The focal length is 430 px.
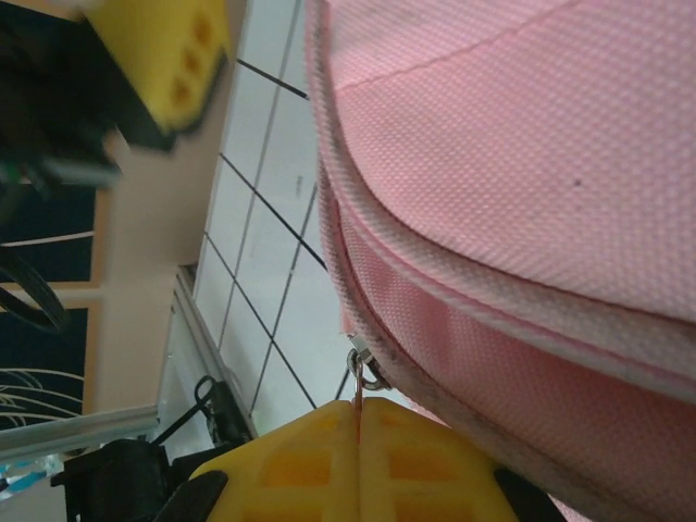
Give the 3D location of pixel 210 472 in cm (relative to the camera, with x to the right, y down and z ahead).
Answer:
(-2.1, 3.2, 6.6)

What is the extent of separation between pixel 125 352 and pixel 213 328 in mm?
237

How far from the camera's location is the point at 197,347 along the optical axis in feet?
1.803

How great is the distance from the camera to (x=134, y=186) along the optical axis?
1.716 ft

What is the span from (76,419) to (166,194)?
0.395 m

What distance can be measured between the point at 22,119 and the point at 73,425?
666 mm

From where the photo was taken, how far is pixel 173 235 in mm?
585

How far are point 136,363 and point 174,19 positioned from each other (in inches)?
24.97

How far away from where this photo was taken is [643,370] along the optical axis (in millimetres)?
53

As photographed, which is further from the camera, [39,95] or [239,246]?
[239,246]

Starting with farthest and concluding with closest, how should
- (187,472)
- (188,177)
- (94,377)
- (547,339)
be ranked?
1. (94,377)
2. (188,177)
3. (187,472)
4. (547,339)

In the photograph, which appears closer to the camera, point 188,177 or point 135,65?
point 135,65

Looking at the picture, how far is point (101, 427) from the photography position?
0.665 metres

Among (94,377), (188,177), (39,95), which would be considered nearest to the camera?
(39,95)

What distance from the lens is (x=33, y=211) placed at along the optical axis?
1.589ft

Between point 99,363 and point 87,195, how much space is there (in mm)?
272

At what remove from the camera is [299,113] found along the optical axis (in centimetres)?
34.3

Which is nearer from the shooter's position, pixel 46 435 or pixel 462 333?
pixel 462 333

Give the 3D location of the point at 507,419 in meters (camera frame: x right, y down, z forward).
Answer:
(0.026, 0.025, 0.069)

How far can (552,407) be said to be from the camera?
0.063 m

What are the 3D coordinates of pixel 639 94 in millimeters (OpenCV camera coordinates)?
(36, -21, 52)

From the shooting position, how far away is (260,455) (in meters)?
0.070

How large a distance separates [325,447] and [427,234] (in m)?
0.040
